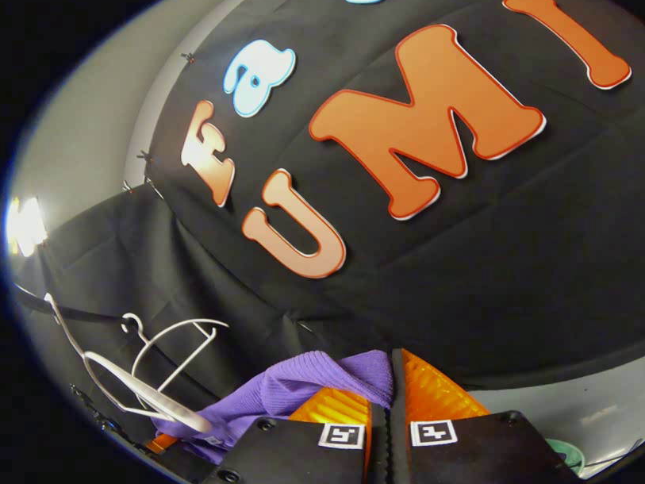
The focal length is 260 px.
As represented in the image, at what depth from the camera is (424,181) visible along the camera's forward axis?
17.90 inches

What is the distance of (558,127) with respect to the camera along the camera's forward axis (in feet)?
0.851

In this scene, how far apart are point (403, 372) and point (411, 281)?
21.54 inches

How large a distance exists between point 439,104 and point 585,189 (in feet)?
1.145

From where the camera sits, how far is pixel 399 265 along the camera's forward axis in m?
0.607

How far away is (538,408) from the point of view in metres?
0.561

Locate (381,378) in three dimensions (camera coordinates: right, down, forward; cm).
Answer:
(2.3, 7.1, 9.9)

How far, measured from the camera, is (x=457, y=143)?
385 millimetres

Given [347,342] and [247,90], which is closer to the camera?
[247,90]

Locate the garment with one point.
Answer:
(300, 383)

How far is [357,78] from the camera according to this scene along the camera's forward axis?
1.356 feet

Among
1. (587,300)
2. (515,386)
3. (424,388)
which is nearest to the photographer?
(424,388)

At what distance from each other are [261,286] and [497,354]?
907mm

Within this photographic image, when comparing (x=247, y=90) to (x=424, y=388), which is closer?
(x=424, y=388)

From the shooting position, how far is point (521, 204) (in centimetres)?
37.7

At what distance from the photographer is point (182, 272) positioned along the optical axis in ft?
2.964

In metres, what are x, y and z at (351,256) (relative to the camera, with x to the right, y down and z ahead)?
(0.074, 0.044, 0.660)

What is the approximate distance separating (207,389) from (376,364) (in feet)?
3.794
